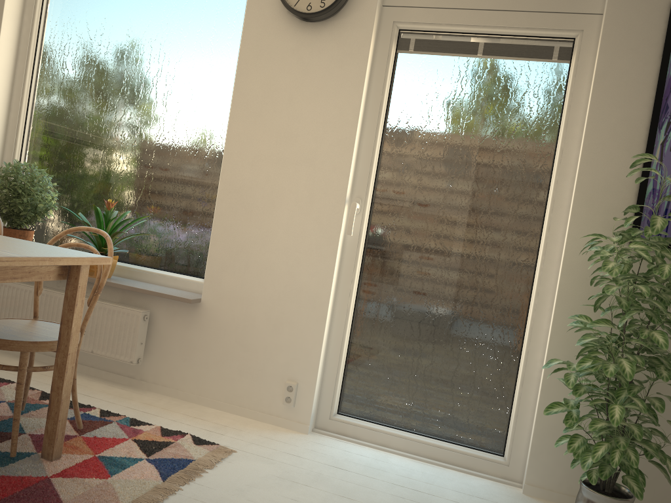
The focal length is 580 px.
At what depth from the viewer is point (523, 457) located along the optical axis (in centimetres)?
255

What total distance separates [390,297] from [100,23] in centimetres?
232

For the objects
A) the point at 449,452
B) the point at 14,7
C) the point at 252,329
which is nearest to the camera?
the point at 449,452

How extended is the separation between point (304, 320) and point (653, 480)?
1.60 metres

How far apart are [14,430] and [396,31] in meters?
2.31

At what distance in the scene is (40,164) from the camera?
11.4 feet

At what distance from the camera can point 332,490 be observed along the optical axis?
7.23 feet

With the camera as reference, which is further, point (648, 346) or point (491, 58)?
point (491, 58)

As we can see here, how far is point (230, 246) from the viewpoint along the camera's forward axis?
290cm

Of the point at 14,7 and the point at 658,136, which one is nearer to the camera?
the point at 658,136

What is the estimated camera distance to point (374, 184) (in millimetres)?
2805

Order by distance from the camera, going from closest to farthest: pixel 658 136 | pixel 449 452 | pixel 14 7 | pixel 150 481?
pixel 150 481 → pixel 658 136 → pixel 449 452 → pixel 14 7

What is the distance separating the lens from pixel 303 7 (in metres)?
2.74

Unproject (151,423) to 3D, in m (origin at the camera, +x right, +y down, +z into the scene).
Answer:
(-0.82, 0.78, 2.59)

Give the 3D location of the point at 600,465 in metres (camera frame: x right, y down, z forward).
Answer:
(0.90, 0.75, 1.98)

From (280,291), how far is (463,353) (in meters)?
0.91

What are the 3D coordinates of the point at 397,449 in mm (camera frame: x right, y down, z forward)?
(289, 947, 2716)

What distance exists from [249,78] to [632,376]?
6.98 ft

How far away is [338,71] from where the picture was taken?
275cm

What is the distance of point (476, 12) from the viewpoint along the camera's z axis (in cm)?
265

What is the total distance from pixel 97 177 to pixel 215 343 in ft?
4.10

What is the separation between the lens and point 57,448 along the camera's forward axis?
2.07 m

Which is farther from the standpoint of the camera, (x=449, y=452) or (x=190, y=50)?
(x=190, y=50)
